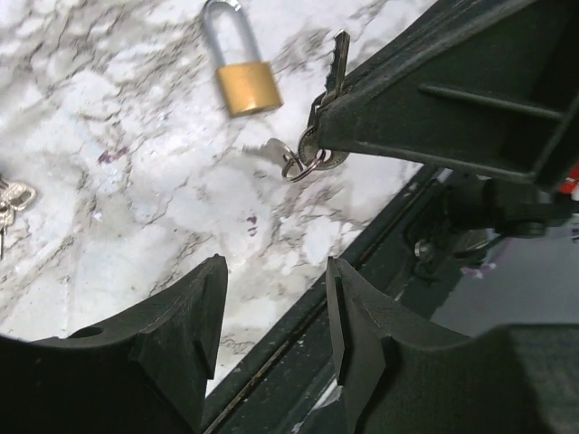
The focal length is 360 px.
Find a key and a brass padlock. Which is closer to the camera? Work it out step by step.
Key: at (16, 193), depth ~ 25.1 cm
Brass padlock: at (248, 85), depth ~ 33.4 cm
Comparison: 25.1 < 33.4
Closer to the camera: key
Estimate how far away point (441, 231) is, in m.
0.46
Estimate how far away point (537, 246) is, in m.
0.60
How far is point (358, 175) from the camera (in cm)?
41.5
